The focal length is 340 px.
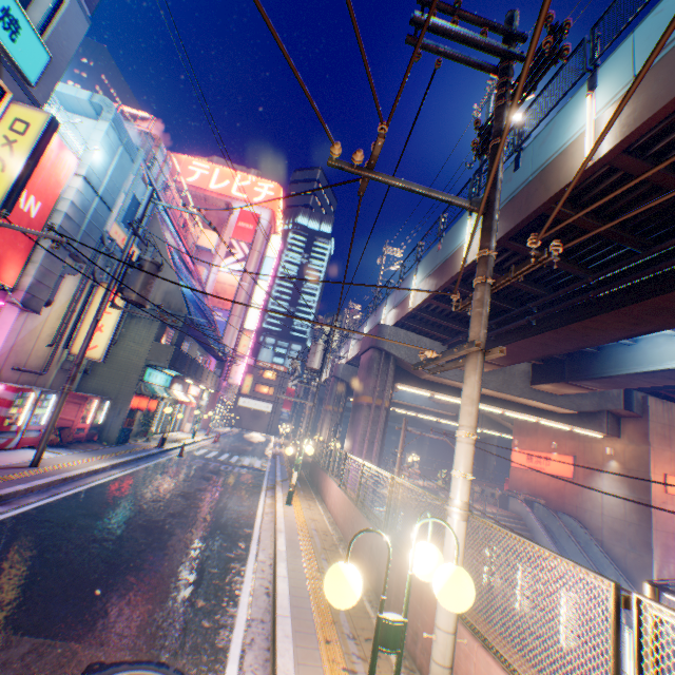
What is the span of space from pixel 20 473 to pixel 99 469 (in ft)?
8.78

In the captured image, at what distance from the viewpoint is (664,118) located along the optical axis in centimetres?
631

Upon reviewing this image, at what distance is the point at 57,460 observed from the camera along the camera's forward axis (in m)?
11.3

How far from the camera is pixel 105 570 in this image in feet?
19.1

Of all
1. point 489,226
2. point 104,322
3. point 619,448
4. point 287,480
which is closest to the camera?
point 489,226

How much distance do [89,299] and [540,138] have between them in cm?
1765

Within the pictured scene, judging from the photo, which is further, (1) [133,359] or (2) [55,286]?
(1) [133,359]

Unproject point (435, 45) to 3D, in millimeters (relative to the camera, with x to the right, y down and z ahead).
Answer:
(1533, -4584, 5305)

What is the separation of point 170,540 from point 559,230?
41.6 ft

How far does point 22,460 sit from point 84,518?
4772 millimetres

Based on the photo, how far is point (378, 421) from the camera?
1833 centimetres

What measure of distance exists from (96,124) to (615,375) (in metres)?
24.2

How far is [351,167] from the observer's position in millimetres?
4348

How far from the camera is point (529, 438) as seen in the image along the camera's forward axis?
1155 inches

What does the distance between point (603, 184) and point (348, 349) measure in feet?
84.7

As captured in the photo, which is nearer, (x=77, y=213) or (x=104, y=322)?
(x=77, y=213)

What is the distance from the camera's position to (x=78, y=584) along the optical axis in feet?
17.2

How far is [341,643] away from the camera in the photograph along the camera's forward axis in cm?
488

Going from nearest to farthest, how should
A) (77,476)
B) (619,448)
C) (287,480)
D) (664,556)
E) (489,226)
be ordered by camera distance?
(489,226)
(77,476)
(287,480)
(664,556)
(619,448)

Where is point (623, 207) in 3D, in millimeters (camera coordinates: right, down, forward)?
(7073, -3217, 8336)

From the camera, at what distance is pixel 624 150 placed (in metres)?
6.97

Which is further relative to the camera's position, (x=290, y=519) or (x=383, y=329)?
(x=383, y=329)

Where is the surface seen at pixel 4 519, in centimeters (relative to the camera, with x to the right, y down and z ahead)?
(-674, 368, 683)
